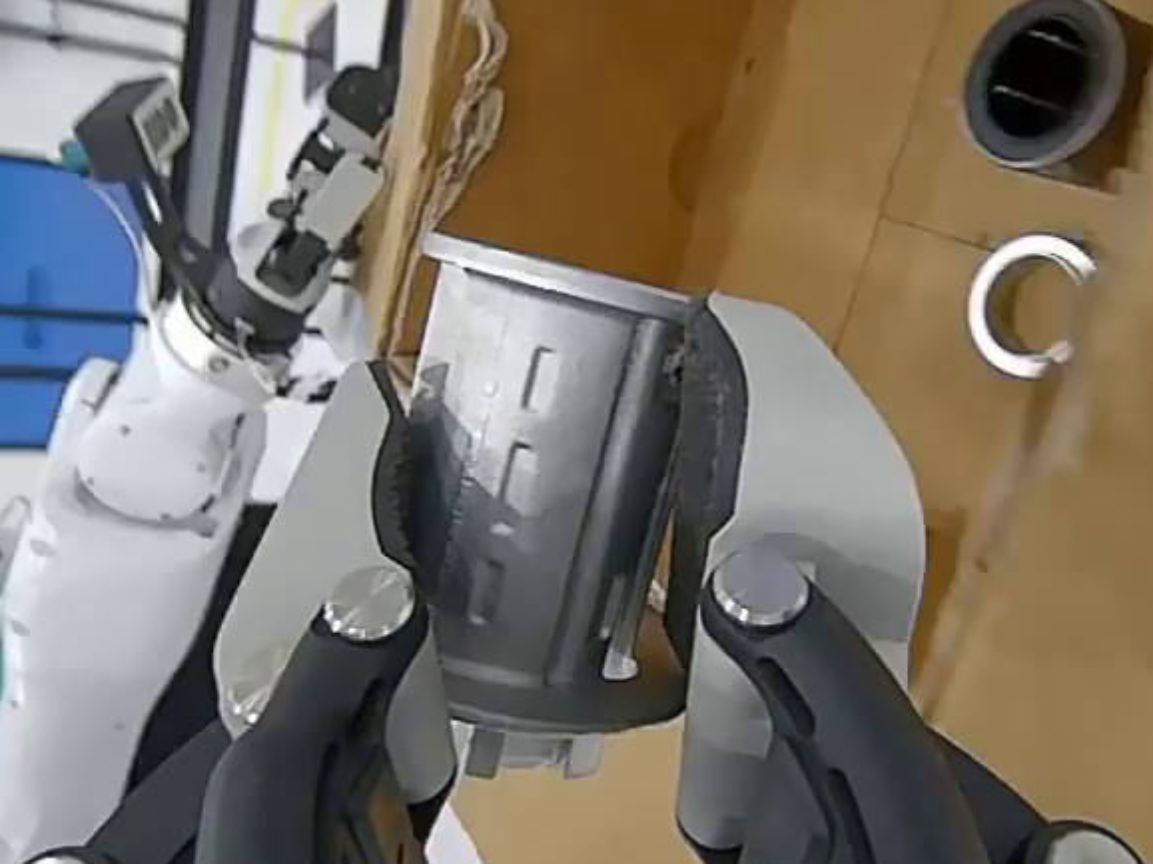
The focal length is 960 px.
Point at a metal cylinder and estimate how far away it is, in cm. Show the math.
Location: (545, 406)
Edges: (541, 733), (553, 264)
Size in pixels = √((553 - 541)² + (733 - 264)²) = 469 px
True size ≈ 5.3 cm
Depth = focal length · true size / size in pixels = 960 · 5.3 / 469 = 10.8 cm
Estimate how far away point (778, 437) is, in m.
0.100
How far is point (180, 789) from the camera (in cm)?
8.1
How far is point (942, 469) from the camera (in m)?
0.381
